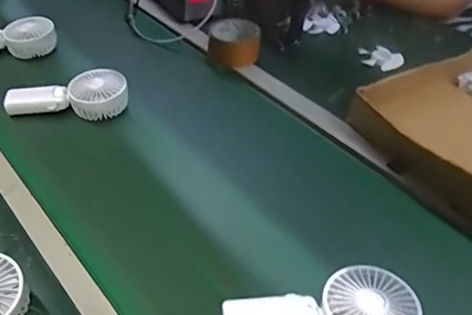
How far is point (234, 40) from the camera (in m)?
0.839
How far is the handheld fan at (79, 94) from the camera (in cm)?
77.4
